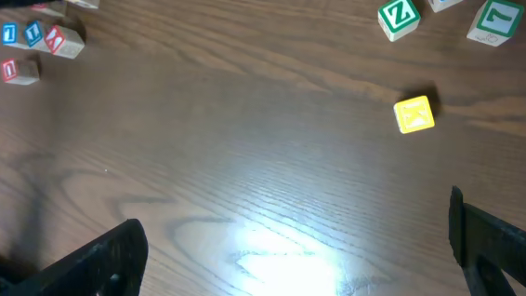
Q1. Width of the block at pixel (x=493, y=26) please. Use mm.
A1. 35

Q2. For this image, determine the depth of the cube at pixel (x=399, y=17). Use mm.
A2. 289

